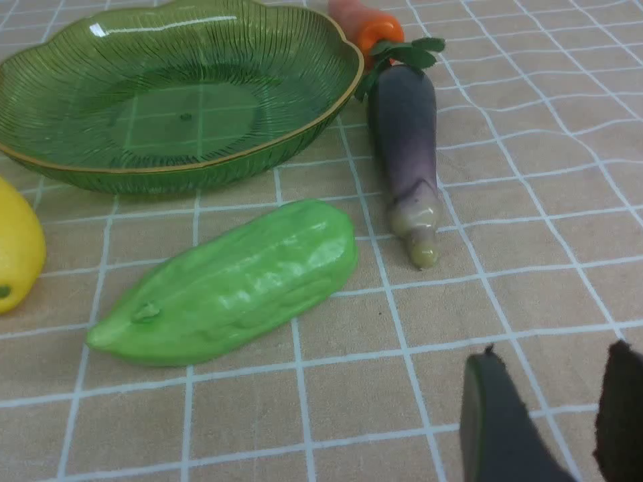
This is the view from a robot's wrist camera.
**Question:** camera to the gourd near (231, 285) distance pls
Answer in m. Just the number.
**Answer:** 0.252

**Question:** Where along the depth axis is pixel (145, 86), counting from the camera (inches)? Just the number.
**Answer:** 18.8

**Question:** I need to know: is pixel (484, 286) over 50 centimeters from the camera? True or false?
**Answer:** False.

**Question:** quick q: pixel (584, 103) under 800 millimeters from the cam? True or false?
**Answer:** True.

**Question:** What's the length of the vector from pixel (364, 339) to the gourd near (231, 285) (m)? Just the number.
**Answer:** 0.069

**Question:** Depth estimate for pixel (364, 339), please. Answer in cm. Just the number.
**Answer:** 27.9

